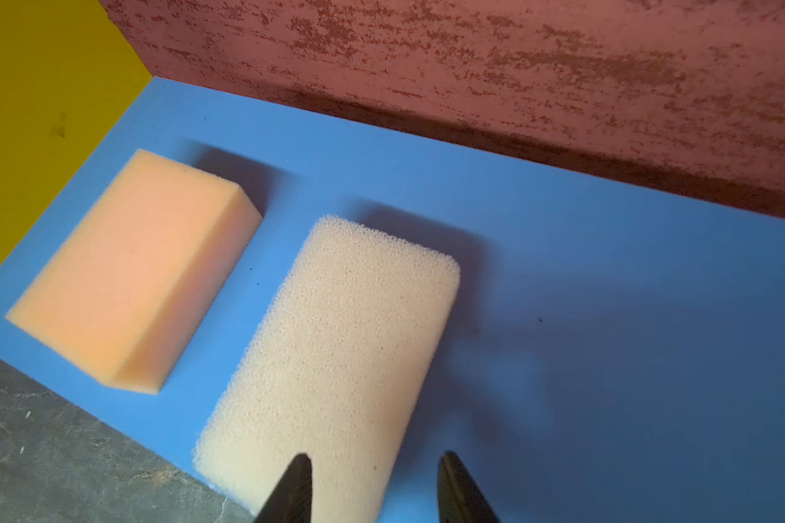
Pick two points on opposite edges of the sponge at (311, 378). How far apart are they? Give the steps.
True size: about 6.9 cm
Edges: (245, 354), (410, 416)
Size in the image = sqrt((410 - 245)^2 + (416 - 354)^2) = 176 px
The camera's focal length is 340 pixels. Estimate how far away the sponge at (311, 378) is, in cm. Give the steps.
Distance = focal length * true size / size in the image = 340 * 6.9 / 176 = 13.3 cm
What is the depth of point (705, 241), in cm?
15.9
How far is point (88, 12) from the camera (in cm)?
21.4
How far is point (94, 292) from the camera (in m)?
0.157
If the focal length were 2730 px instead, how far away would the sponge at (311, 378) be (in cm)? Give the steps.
Distance = focal length * true size / size in the image = 2730 * 6.9 / 176 = 107.0 cm
